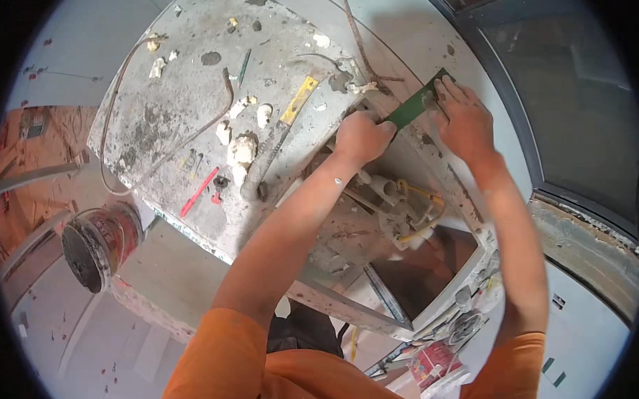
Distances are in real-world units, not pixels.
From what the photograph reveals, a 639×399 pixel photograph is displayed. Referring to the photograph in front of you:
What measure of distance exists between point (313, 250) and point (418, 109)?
3.606 ft

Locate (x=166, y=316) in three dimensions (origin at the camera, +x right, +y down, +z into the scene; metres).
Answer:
(-1.273, 0.951, 1.247)

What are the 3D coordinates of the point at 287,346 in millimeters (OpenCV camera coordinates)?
(-96, 434, 527)

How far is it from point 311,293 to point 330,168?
382 mm

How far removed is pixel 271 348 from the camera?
20.11 inches

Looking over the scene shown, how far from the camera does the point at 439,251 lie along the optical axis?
1.299 metres

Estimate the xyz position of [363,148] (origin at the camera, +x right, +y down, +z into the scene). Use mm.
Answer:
(67, -79, 322)

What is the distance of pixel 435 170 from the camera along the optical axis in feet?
1.676

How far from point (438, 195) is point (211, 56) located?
87.9cm

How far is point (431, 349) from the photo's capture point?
0.702 metres

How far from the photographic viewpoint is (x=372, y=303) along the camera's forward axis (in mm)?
1342

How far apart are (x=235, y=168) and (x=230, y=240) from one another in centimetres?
17.5

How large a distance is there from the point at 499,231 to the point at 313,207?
0.942ft

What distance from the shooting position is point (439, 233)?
50.49 inches

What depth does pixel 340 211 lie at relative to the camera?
45.05 inches

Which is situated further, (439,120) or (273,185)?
(273,185)

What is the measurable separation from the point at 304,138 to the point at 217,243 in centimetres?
30.7

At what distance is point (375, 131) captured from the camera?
32.4 cm

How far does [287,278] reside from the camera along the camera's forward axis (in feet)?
0.944
